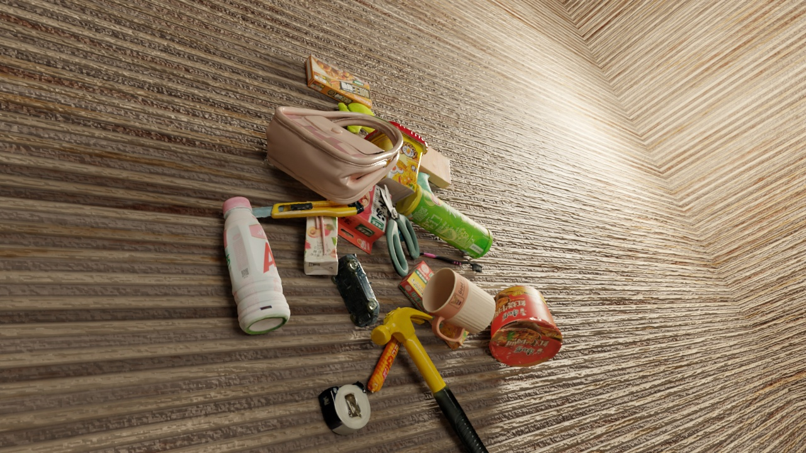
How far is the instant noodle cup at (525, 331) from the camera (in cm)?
113.1
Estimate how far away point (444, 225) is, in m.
1.147
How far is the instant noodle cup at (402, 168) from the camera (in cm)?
113.0
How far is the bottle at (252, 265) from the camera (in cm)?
80.4
